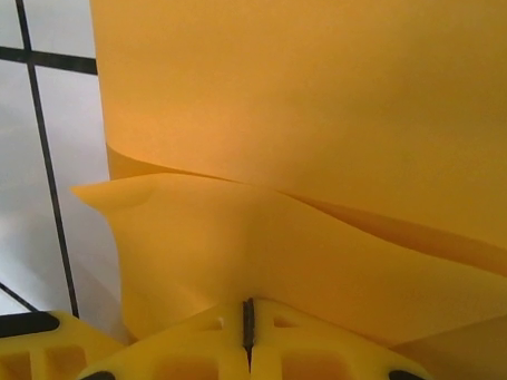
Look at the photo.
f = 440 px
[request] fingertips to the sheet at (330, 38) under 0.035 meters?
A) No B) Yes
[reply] A
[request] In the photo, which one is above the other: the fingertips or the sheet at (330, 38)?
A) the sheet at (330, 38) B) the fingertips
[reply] A
